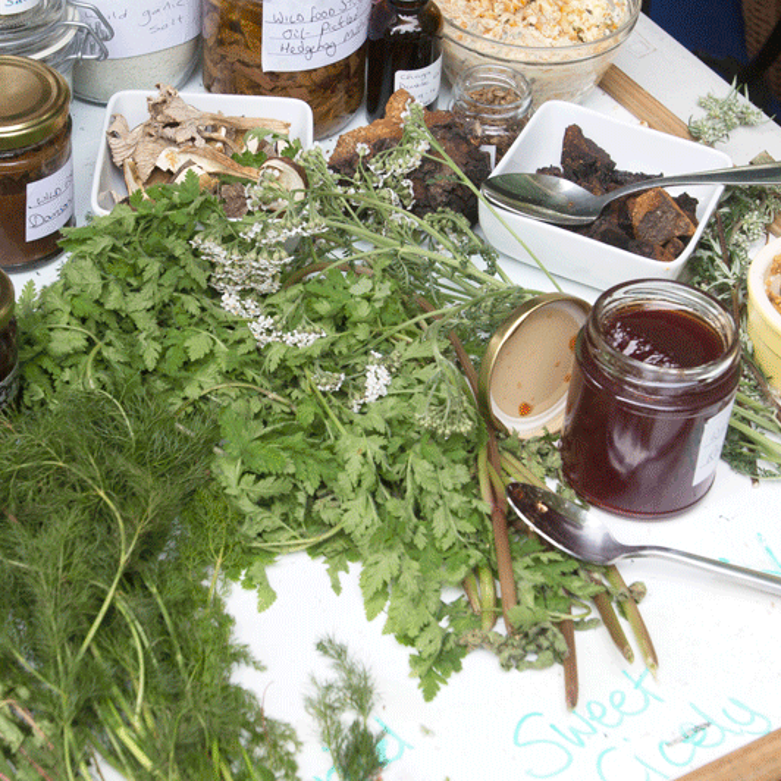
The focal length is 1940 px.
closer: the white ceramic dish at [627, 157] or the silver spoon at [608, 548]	The silver spoon
